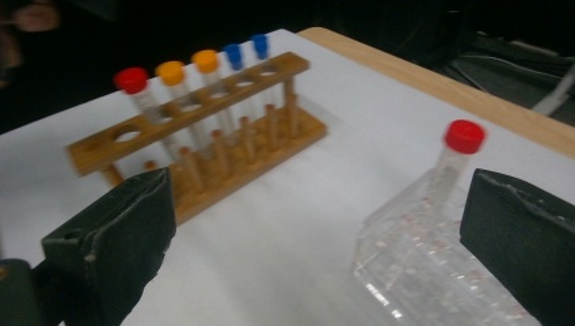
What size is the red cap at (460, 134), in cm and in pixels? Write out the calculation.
True size ≈ 1.9 cm
Edge pixels: (448, 128), (480, 144)
Size in the image = √((480 − 448)² + (144 − 128)²) = 36 px
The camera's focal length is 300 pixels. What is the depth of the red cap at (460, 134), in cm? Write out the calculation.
Depth = focal length × true size / size in the image = 300 × 1.9 / 36 = 15.8 cm
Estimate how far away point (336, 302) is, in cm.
22.8
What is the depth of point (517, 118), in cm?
40.0
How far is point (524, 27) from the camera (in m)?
1.705
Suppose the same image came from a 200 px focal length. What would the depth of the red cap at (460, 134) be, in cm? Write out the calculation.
Depth = focal length × true size / size in the image = 200 × 1.9 / 36 = 10.6 cm
